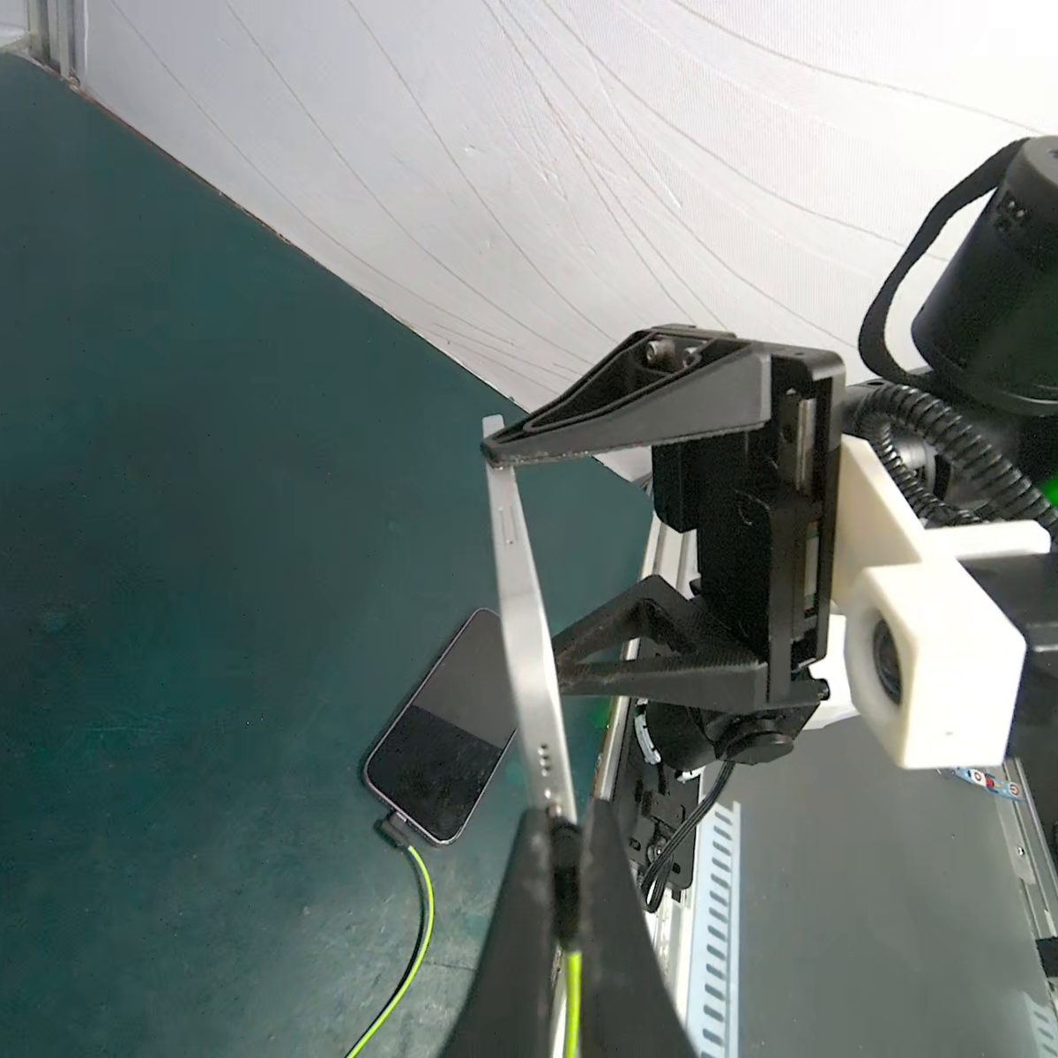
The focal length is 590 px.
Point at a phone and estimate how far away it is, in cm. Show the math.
Position in the image: (433, 762)
Opposite edges: (414, 693), (502, 755)
Apparent span = sqrt((502 - 414)^2 + (755 - 693)^2) = 108 px
Physical span ≈ 7.1 cm
Depth = focal length * physical span / apparent span = 590 * 7.1 / 108 = 38.8 cm
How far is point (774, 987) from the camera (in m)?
0.41
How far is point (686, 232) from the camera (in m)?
0.53
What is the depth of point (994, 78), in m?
0.41
